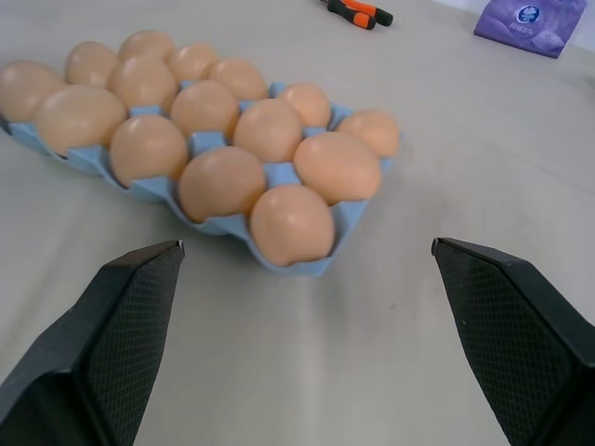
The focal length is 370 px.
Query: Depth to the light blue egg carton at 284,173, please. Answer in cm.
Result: 19.5 cm
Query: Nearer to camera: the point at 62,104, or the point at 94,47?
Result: the point at 62,104
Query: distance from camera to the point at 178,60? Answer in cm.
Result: 25.5 cm
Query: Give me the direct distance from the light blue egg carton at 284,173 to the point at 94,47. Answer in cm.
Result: 16.6 cm
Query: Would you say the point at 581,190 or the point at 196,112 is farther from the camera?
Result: the point at 581,190
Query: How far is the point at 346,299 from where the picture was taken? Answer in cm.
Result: 18.5 cm
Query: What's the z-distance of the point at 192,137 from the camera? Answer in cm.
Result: 20.6 cm
